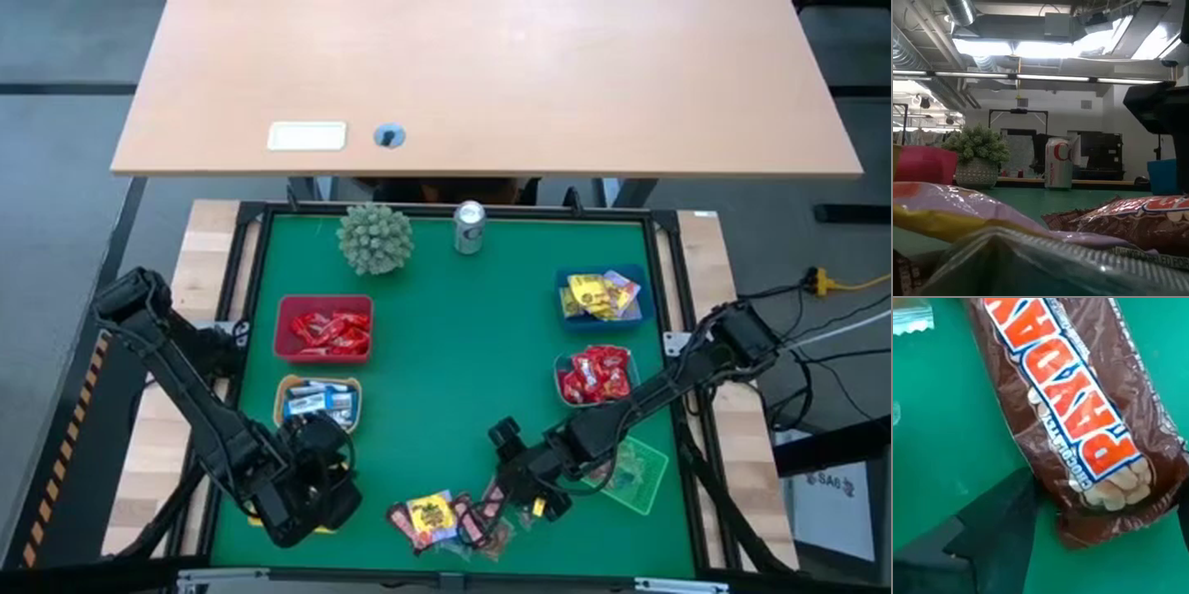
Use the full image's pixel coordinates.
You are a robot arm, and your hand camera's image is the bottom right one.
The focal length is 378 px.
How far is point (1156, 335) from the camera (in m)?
0.11
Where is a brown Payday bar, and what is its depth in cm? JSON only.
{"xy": [1066, 392], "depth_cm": 9.0}
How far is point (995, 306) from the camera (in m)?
0.09
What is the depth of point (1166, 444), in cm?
9.1
